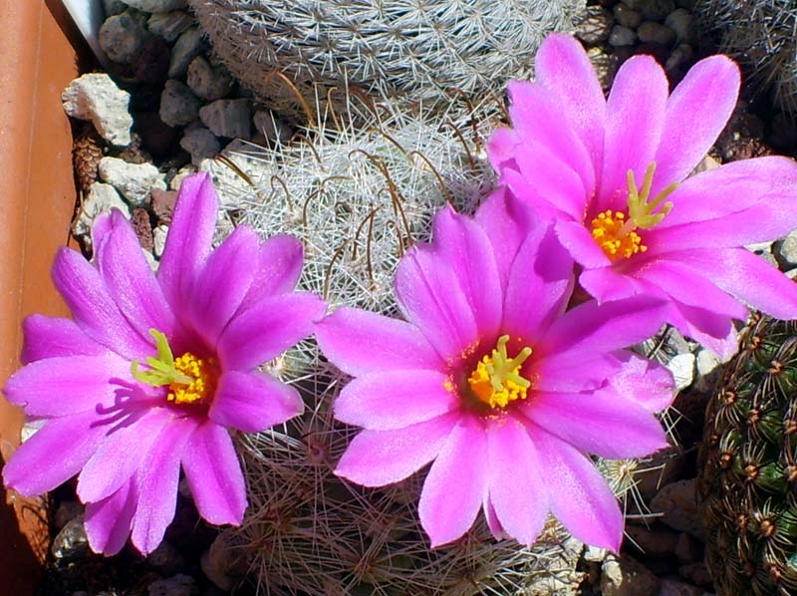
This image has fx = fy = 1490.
[request] Checking: how far is the pink flower at (498,383) from my camera right now? Answer in cm.
[reply] 14.9cm
[request] Which object lies further away from the lens, the spot at pixel (400,3) or the yellow stamen cluster at (636,218)?
[reply] the spot at pixel (400,3)
[request] Q: distance between the magenta flower petal at (633,126) and the yellow stamen cluster at (636,218)? Answer in cm.
[reply] 1.2cm
[request] Find the depth of the magenta flower petal at (633,126). Answer in cm.
[reply] 16.1cm
[request] I'd like the distance from the camera to the spot at pixel (296,46). Answer in cm.
[reply] 22.3cm
[request] Guess how far the spot at pixel (681,141) is from the lens. Answer in cm.
[reply] 16.3cm
